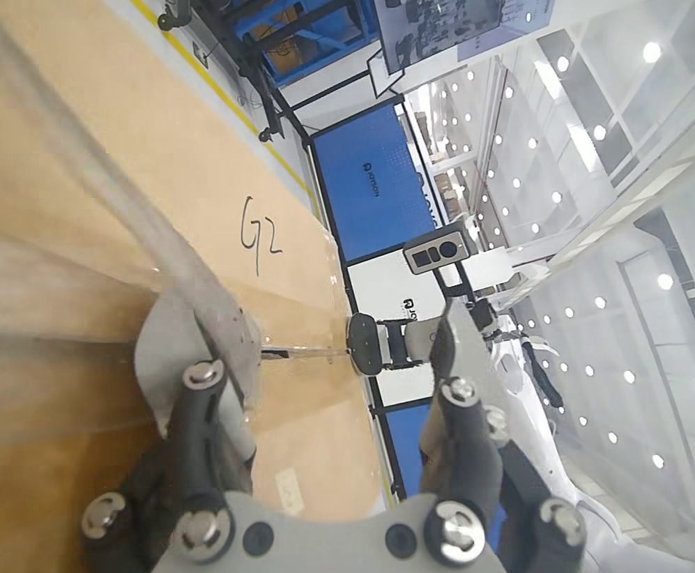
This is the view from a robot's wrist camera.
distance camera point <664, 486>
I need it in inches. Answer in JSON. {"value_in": 176.6}
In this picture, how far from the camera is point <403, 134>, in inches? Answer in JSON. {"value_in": 130.2}
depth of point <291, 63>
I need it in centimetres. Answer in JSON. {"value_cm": 278.0}
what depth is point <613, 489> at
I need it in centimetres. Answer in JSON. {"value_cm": 523.6}
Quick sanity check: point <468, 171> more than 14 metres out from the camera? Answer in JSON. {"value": false}
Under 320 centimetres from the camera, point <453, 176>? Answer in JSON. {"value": false}
